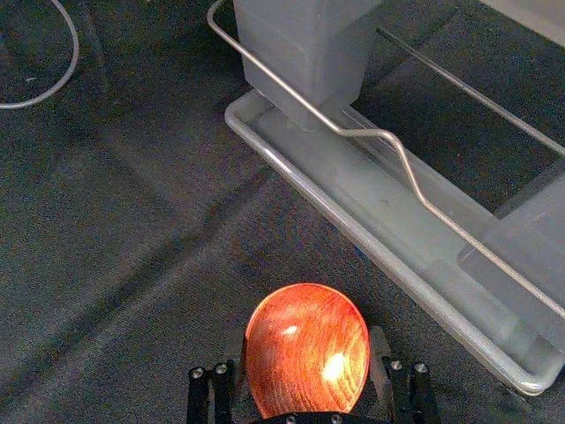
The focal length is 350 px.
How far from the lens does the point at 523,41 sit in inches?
11.25

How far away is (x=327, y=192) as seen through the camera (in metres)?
0.216

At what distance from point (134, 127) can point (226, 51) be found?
3.85 inches

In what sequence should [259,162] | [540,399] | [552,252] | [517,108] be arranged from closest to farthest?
[552,252] → [540,399] → [259,162] → [517,108]

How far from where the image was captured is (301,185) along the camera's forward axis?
8.42 inches

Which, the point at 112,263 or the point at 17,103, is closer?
the point at 112,263

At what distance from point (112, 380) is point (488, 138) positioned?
0.944ft

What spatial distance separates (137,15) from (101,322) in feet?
0.849

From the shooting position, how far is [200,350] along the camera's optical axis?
7.39 inches

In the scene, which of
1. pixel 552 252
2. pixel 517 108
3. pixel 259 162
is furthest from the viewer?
pixel 517 108

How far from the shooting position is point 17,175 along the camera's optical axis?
0.764 ft

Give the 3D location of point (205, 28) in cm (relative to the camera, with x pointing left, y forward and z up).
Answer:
(6.5, 29.3, 15.6)

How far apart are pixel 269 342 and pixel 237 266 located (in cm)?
5.4

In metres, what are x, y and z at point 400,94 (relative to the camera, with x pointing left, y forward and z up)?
(-0.091, 0.266, 0.091)

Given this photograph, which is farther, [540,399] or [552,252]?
[540,399]

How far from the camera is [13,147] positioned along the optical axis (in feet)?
0.794

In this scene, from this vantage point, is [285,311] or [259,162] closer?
[285,311]

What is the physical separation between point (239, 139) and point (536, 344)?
211 millimetres

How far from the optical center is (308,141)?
23.2 centimetres

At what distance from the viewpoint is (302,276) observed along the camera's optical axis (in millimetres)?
204

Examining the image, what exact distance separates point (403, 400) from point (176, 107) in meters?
0.233

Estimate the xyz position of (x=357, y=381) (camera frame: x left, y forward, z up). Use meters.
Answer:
(-0.032, 0.149, -0.072)

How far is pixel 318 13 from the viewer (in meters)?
0.135
